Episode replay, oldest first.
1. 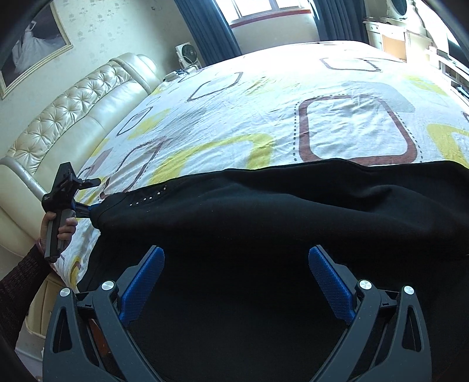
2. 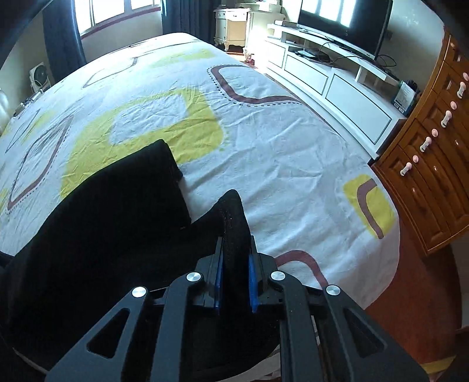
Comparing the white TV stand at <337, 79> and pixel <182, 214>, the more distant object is the white TV stand at <337, 79>.
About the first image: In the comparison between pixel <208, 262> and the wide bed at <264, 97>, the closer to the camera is pixel <208, 262>.
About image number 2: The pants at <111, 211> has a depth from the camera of 12.3 cm.
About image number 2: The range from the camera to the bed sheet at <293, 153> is 20.3 cm.
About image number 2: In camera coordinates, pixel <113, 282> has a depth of 11.2 cm.
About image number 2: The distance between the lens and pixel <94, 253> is 11.5 cm.
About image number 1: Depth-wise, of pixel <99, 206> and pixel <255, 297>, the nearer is pixel <255, 297>.
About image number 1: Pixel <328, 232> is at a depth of 12.5 cm.
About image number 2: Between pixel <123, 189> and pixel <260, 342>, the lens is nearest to pixel <260, 342>.
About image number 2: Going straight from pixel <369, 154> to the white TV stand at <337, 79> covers 48.8 cm.
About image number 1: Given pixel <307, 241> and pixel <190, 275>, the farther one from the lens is pixel <190, 275>.
